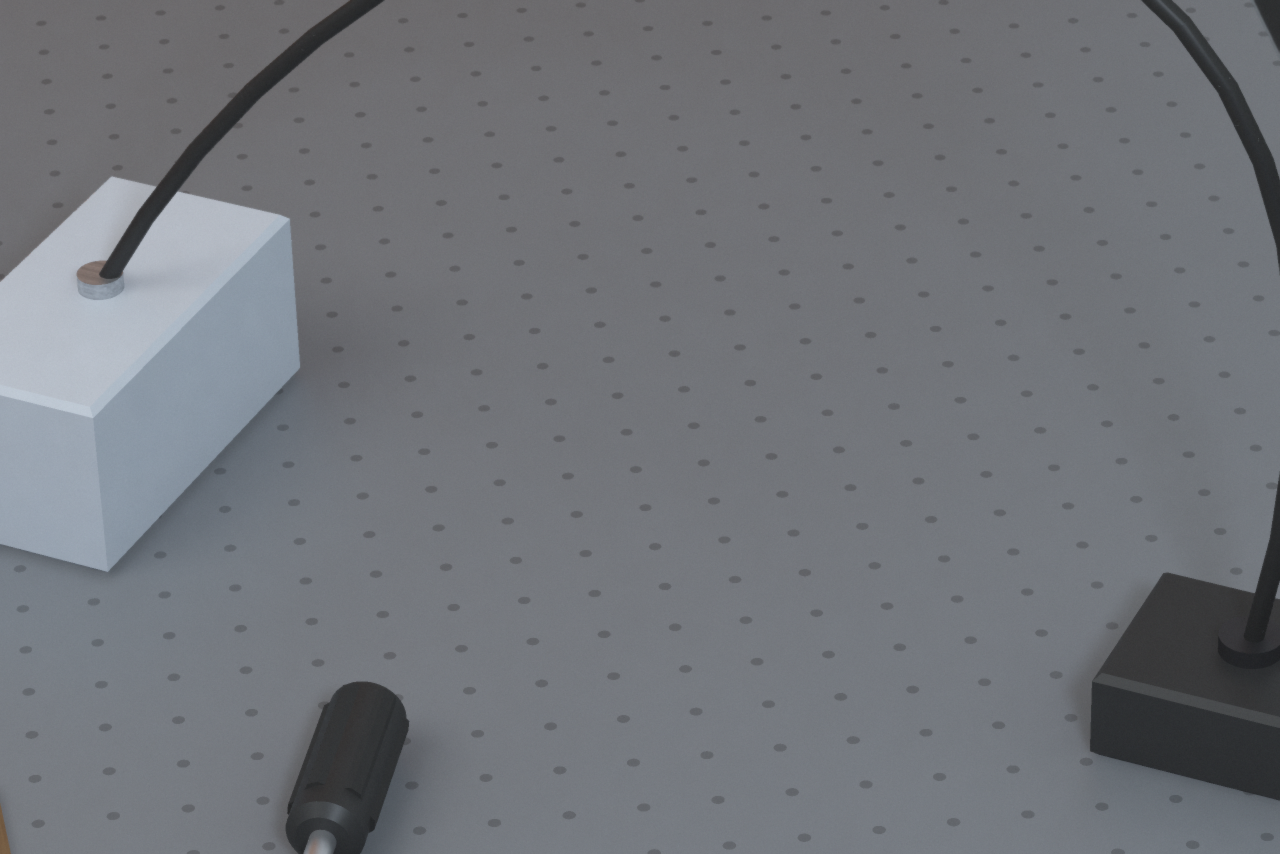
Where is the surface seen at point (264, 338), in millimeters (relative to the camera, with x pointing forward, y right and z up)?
(1537, -109, 26)

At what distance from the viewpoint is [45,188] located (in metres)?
1.658

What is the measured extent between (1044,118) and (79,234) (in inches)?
13.02

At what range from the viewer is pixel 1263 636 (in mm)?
1386

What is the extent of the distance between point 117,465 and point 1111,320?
12.18 inches

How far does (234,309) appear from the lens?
1.515m

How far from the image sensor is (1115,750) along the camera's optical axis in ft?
4.574

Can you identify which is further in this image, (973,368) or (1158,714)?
(973,368)

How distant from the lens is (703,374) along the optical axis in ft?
5.115

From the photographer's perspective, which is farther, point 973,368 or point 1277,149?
point 1277,149

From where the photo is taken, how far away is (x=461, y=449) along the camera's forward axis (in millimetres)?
1529

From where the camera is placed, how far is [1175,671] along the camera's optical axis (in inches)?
54.52

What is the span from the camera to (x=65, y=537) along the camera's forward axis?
4.849ft

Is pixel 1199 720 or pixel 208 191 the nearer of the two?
pixel 1199 720

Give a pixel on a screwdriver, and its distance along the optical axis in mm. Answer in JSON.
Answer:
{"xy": [347, 770], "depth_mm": 1367}

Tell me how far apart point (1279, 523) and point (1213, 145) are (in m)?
0.327

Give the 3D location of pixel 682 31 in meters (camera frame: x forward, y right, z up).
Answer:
(1.732, 0.014, 0.130)

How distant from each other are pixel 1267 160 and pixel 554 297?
0.354 m
